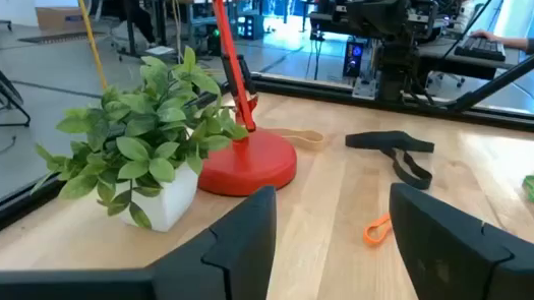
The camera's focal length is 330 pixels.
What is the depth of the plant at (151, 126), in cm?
25.5
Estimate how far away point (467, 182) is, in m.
0.47
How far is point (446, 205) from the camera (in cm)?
8.6
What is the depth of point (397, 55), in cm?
68.0
